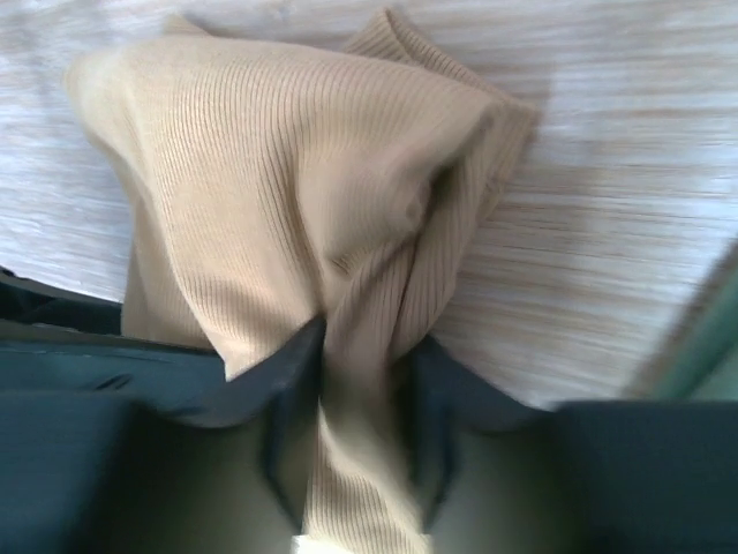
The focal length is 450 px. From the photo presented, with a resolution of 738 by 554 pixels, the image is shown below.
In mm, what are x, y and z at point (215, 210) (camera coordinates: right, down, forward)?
(-49, -21, 141)

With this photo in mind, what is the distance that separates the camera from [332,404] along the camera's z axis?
0.422ft

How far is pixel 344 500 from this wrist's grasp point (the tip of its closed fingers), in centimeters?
5.8

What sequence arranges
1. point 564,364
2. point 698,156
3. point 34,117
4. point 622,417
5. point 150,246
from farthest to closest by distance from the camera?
point 34,117 → point 150,246 → point 564,364 → point 698,156 → point 622,417

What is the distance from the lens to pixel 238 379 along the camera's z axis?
0.307 feet

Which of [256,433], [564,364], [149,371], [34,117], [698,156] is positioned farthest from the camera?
[34,117]

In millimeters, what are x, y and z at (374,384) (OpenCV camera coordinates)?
(1, 29, 122)

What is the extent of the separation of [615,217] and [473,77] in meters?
0.05

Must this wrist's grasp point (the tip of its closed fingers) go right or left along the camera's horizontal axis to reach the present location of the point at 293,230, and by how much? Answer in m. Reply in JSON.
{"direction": "left", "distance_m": 0.020}

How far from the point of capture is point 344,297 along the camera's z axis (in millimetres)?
123

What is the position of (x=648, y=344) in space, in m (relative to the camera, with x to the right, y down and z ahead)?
(0.073, 0.018, 0.117)

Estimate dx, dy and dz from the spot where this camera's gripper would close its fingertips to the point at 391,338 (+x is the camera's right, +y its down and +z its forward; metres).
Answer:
(0.008, -0.001, -0.028)

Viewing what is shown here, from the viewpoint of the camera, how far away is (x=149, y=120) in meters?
0.14

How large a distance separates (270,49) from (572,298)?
0.355 feet

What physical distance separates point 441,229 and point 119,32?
150mm

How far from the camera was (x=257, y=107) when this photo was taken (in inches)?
4.76

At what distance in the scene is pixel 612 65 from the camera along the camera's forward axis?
10.1cm

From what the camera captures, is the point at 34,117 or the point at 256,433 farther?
the point at 34,117

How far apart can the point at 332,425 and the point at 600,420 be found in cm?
10.6

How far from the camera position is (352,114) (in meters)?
0.11

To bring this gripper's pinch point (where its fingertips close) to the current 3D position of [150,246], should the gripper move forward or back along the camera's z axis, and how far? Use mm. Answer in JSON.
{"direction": "forward", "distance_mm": 26}

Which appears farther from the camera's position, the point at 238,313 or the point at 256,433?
the point at 238,313

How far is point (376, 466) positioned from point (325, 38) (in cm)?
12.5

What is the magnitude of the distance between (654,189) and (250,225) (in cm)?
10.8

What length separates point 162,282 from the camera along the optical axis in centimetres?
17.7

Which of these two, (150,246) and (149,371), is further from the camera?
(150,246)

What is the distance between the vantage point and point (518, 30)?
0.11m
